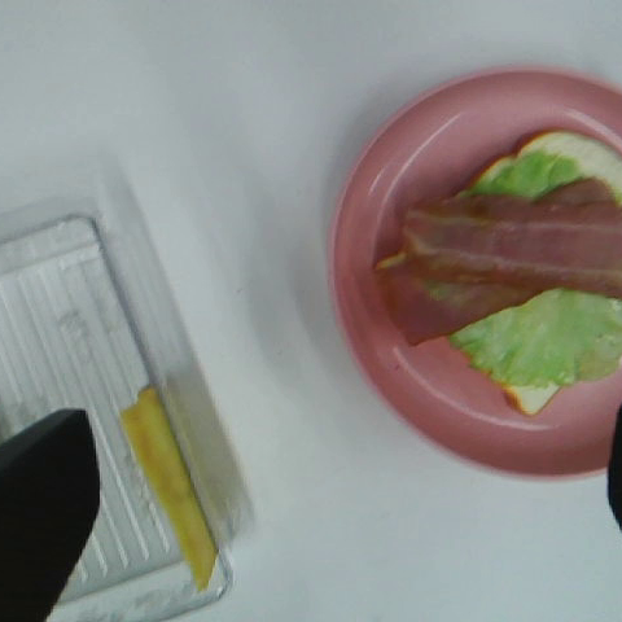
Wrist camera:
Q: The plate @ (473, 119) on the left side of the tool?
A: No.
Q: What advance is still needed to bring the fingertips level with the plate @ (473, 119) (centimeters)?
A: About 24.1 cm, forward only.
